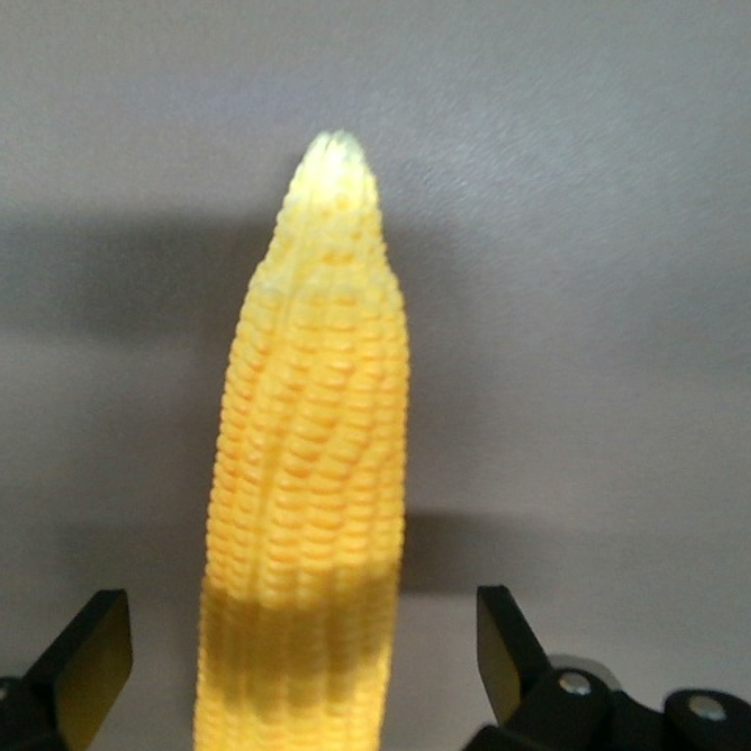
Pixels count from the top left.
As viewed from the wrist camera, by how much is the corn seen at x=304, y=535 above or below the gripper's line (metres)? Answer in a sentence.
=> On the wrist cam picture, the corn is away from where the fingers aim, vertically, by 0.031 m up.
